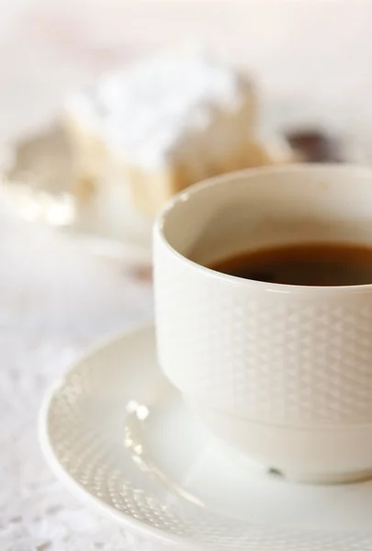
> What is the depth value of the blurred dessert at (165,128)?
The blurred dessert at (165,128) has a depth from the camera of 17.8 in.
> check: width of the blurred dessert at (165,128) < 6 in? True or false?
true
